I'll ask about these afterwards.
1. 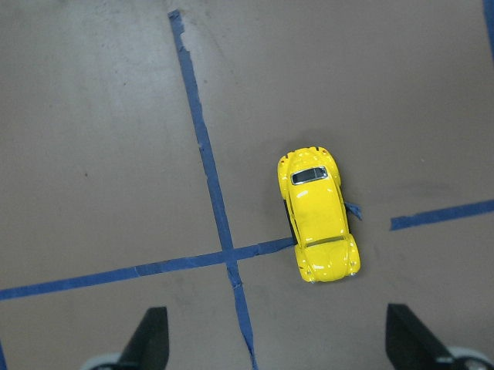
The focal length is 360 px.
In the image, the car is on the right.
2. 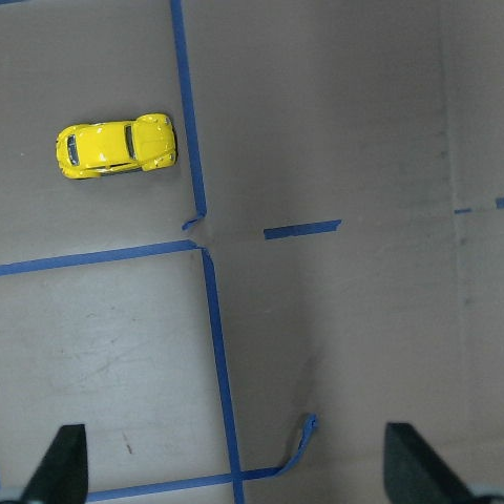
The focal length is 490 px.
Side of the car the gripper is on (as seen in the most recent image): right
